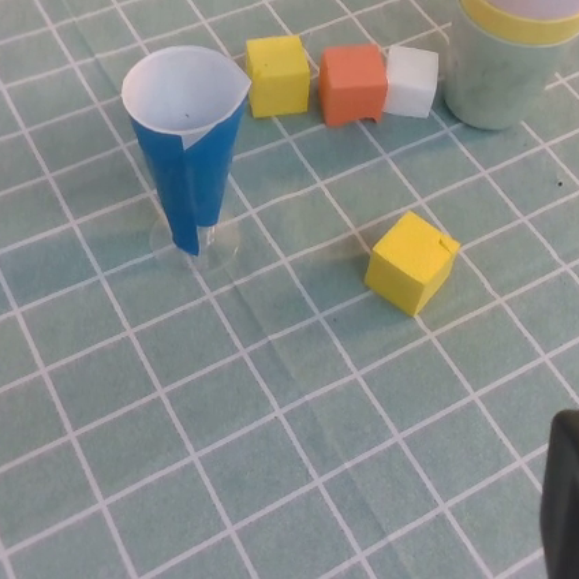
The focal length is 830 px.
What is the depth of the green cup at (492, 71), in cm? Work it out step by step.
Real size ~ 6.4 cm
Edges: (445, 58), (543, 86)
Size in pixels = sqrt((543 - 445)**2 + (86 - 58)**2) = 102 px
Depth = focal length * real size / size in pixels = 830 * 6.4 / 102 = 52.1 cm
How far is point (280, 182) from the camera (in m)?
0.514
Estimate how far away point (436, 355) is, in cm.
45.8
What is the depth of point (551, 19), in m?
0.451
